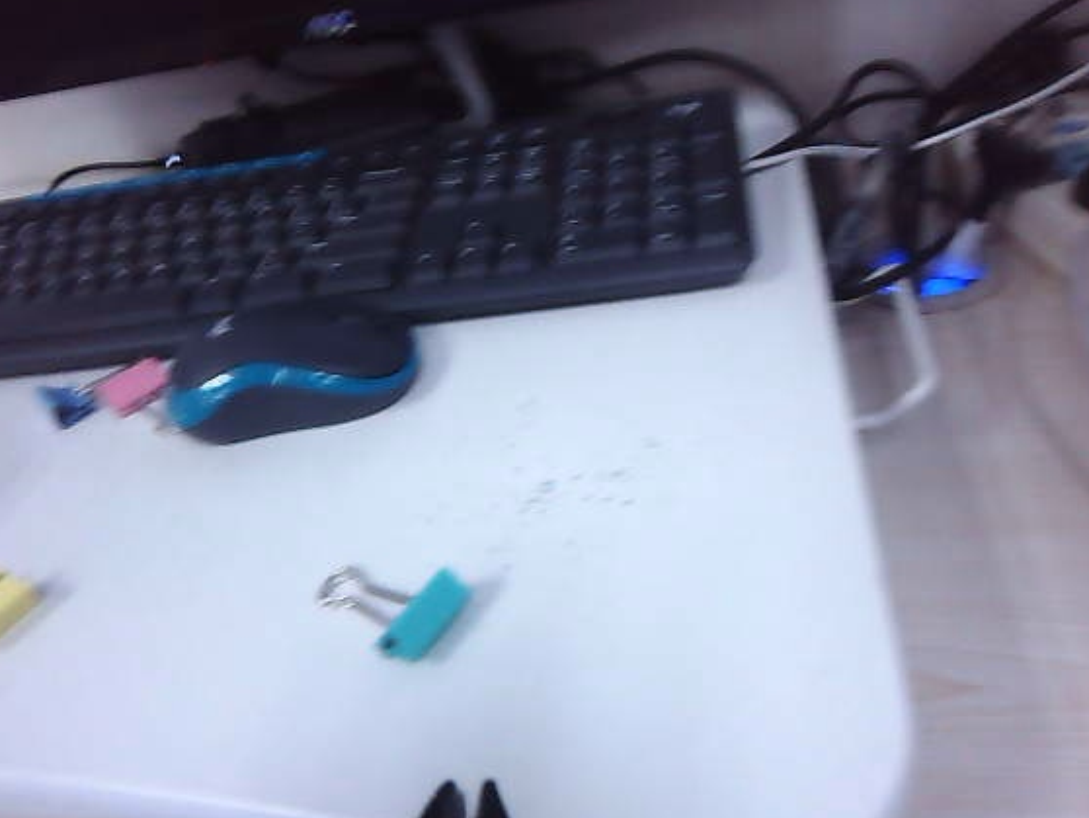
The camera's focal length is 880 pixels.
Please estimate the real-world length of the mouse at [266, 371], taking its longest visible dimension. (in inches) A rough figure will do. 4 in end to end.
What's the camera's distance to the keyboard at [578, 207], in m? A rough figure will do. The keyboard at [578, 207] sits about 0.39 m away.
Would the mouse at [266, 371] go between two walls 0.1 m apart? yes
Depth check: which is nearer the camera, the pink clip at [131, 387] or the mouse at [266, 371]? The mouse, it seems.
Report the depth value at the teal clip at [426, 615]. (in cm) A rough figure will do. Roughly 24 cm.
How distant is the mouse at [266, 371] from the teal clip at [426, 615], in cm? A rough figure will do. About 13 cm, straight-line.
